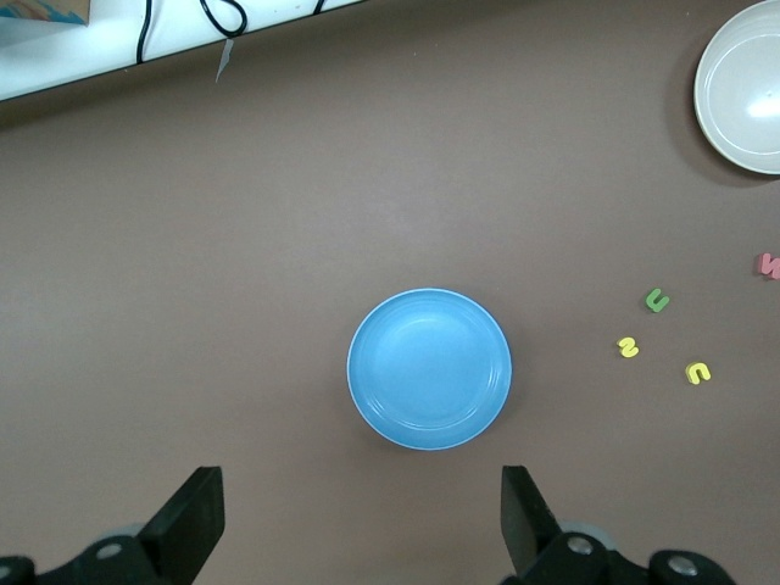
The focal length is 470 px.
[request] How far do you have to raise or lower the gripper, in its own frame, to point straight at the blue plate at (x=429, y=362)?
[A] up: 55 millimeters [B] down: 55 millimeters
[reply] B
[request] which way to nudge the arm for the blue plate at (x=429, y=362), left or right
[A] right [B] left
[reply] A
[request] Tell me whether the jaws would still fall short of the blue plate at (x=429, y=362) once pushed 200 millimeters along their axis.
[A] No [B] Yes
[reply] B
